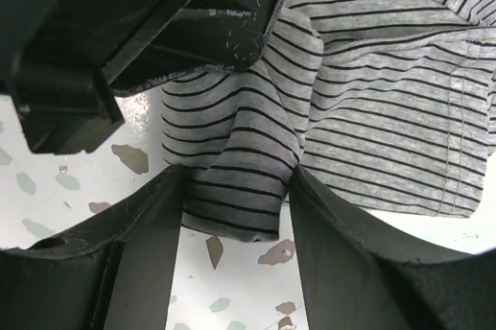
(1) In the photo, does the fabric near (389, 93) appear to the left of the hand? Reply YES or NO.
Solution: NO
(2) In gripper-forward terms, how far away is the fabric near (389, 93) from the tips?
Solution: Something like 32 millimetres.
